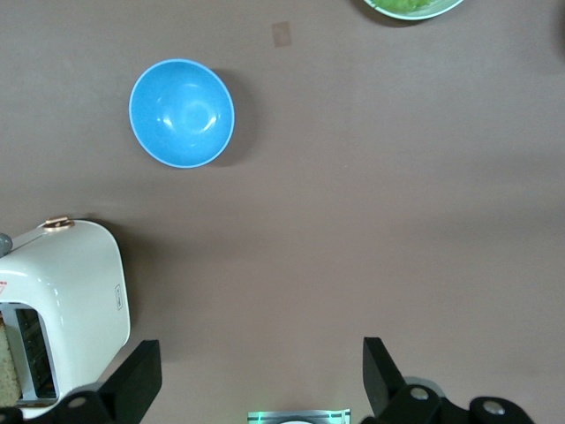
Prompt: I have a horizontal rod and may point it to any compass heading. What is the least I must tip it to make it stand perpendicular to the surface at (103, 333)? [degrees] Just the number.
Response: 2

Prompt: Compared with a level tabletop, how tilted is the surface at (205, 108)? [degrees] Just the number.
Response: 4

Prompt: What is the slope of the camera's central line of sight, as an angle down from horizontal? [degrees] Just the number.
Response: 74

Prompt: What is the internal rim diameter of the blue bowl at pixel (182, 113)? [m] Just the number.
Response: 0.13

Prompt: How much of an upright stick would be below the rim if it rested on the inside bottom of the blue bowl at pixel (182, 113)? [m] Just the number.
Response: 0.05

